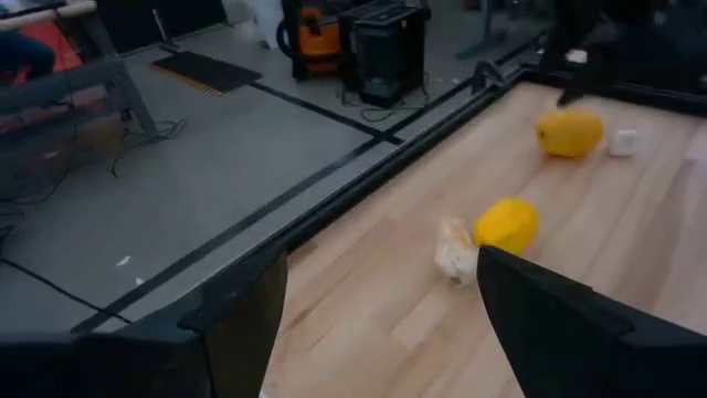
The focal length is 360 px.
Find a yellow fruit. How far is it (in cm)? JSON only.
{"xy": [570, 127], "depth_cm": 41.4}
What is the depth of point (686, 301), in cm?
28.3
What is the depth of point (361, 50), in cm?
226.8
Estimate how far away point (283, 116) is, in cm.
238.2
